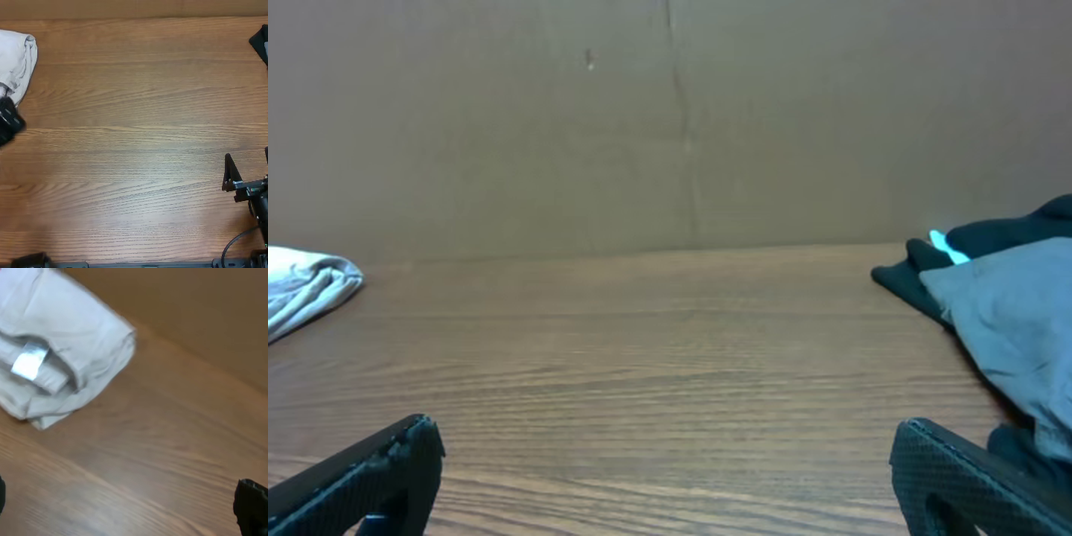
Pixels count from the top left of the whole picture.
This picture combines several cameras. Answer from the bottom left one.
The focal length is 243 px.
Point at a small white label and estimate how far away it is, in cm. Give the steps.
Position in the image: (28, 361)
Edges: (21, 376), (41, 342)
Size in pixels = √((41 − 21)² + (376 − 342)²) = 39 px
Physical size ≈ 6.6 cm
Distance = focal length × physical size ÷ size in pixels = 243 × 6.6 ÷ 39 = 41.1 cm
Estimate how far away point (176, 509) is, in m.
0.397
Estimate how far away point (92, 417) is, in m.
0.428
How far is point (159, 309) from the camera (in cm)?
54.0
